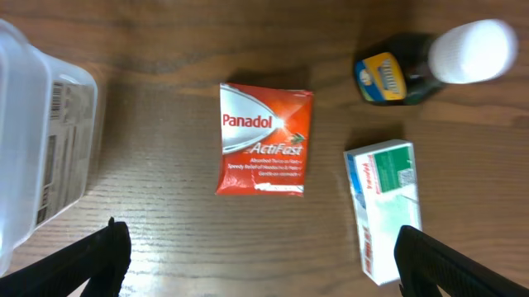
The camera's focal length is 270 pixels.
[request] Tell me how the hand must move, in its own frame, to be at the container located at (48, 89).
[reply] left 116 mm, up 40 mm and forward 72 mm
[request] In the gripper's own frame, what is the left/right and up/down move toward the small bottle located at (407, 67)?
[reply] right 91 mm and up 47 mm
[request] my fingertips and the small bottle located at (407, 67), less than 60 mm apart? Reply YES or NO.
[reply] NO
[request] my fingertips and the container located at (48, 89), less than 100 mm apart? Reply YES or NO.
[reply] NO
